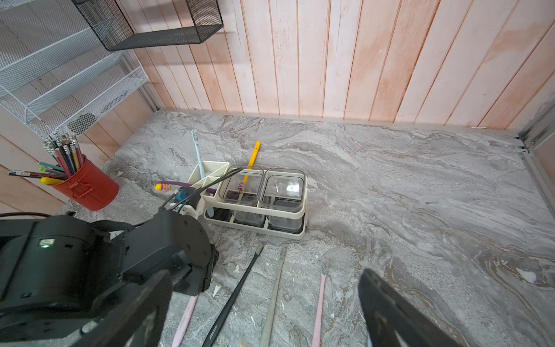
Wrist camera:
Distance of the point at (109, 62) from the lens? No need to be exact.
around 62 centimetres
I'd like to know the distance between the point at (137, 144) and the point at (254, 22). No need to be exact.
around 55 centimetres
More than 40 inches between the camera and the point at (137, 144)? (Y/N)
N
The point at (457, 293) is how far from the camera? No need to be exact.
around 30 centimetres
